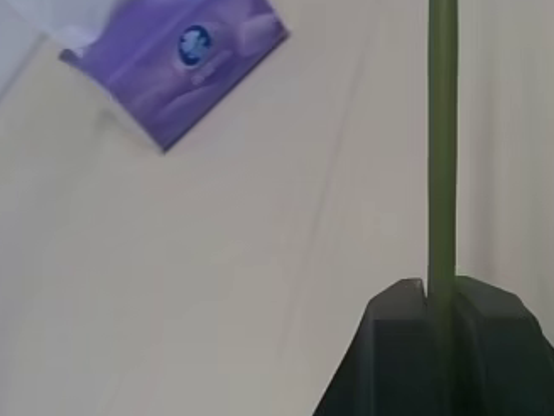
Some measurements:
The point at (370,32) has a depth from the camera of 405 mm.
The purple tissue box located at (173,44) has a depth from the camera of 411 mm.
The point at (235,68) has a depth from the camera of 437 mm.
